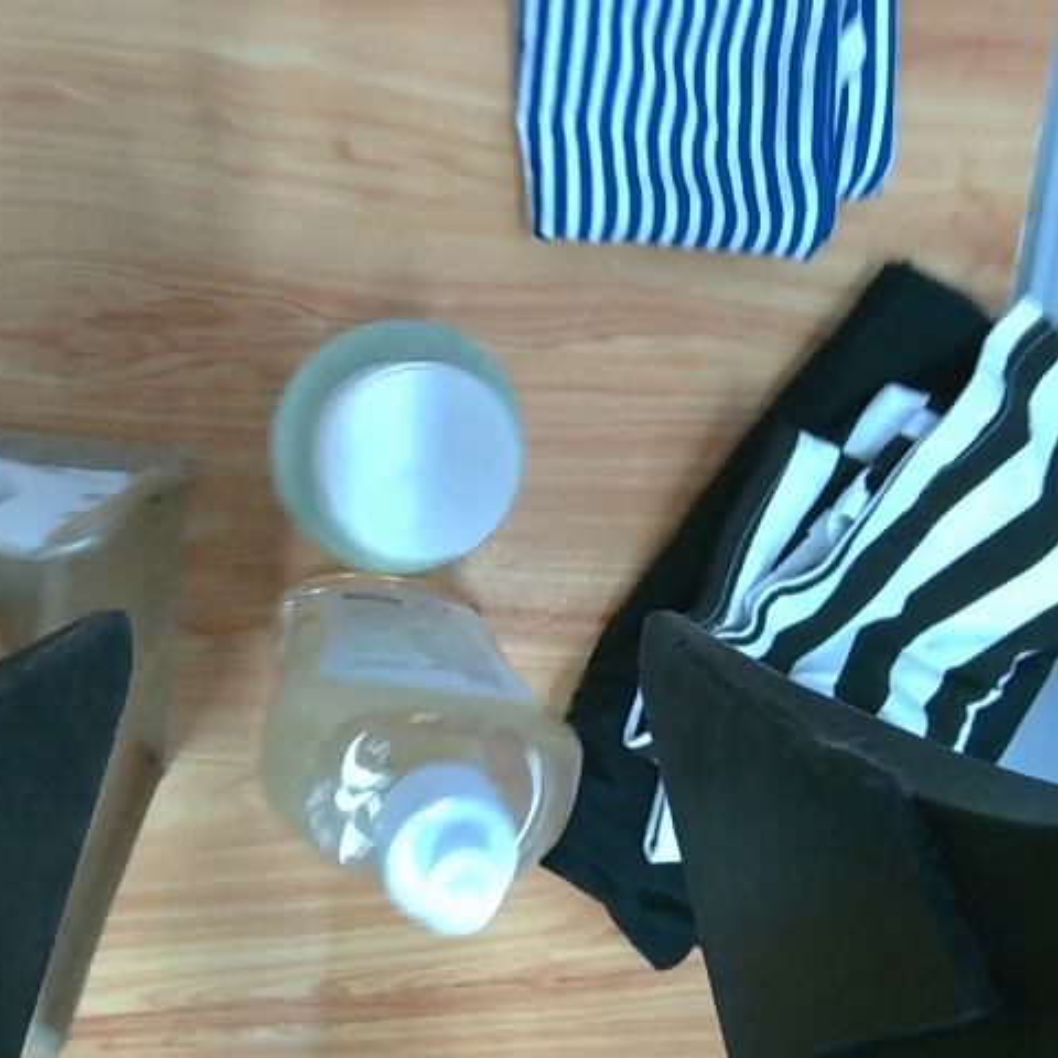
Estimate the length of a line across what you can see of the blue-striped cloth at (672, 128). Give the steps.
Real span ≈ 15.0 cm
Edge pixels: (519, 128), (893, 128)
Span in pixels = 893 − 519 = 374 px
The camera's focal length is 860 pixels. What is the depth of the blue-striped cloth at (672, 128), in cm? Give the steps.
Depth = focal length × real span / span in pixels = 860 × 15.0 / 374 = 34.5 cm
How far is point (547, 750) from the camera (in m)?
0.228
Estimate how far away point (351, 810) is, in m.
0.212
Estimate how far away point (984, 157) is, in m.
0.367
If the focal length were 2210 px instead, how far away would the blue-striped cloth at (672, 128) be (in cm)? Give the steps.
Depth = focal length × real span / span in pixels = 2210 × 15.0 / 374 = 88.6 cm
